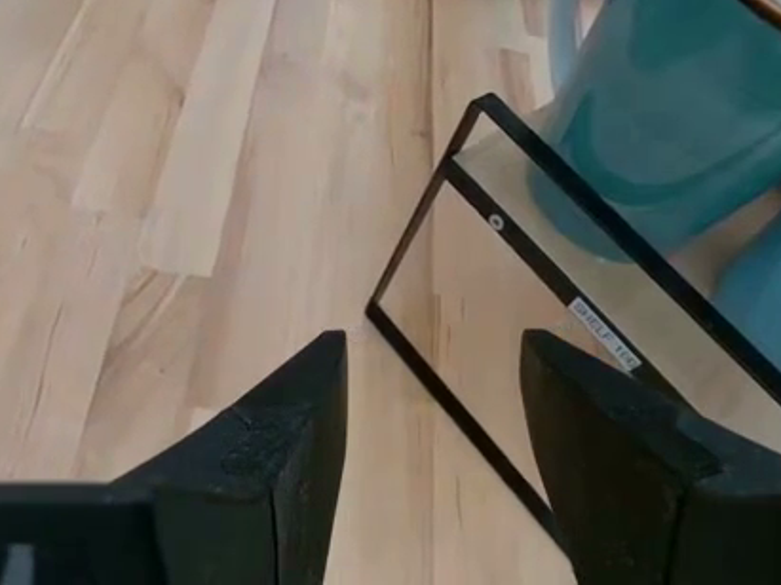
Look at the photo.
fingertips → the pale teal coffee mug at column 774, row 31	13.5 centimetres
